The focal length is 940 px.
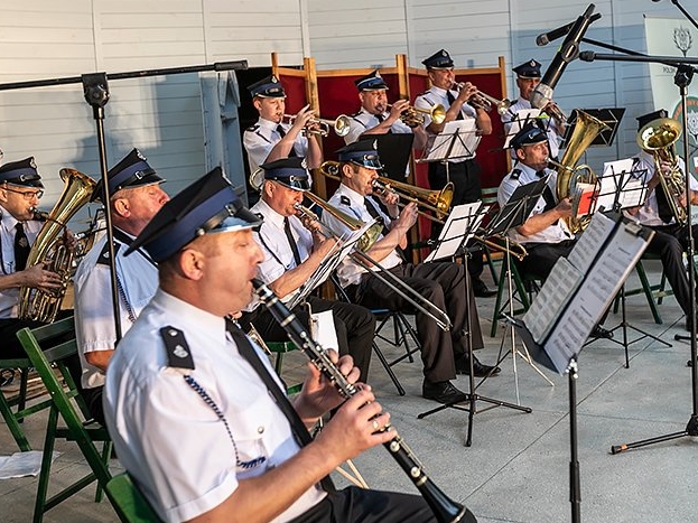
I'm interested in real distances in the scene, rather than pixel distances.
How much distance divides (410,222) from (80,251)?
6.31ft

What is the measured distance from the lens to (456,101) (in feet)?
27.7

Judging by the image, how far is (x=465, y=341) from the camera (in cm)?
595

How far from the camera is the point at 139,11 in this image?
32.4 ft

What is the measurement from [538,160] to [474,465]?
3250mm

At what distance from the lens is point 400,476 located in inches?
175

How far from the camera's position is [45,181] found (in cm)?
939

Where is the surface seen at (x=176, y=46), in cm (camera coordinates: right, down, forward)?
(-181, -227, 1007)

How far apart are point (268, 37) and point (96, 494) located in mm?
7161

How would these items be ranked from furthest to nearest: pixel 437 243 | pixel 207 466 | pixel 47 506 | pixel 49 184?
1. pixel 49 184
2. pixel 437 243
3. pixel 47 506
4. pixel 207 466

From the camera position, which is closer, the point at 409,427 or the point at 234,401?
the point at 234,401

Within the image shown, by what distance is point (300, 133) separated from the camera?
7.89 metres

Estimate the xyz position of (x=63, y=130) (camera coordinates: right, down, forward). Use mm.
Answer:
(-2813, -1291, 9466)

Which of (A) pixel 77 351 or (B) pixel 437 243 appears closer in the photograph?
(A) pixel 77 351

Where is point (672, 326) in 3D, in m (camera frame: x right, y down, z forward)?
(2.44, 0.49, 6.94)

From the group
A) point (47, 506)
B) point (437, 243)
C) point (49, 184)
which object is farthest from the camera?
point (49, 184)

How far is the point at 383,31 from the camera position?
10809mm

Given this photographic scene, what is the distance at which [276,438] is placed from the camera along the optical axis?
7.86 ft

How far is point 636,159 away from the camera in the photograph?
6581 mm

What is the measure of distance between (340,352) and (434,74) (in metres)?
4.58

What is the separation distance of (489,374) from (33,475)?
102 inches

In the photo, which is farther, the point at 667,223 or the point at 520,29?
the point at 520,29

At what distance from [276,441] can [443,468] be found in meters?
2.25
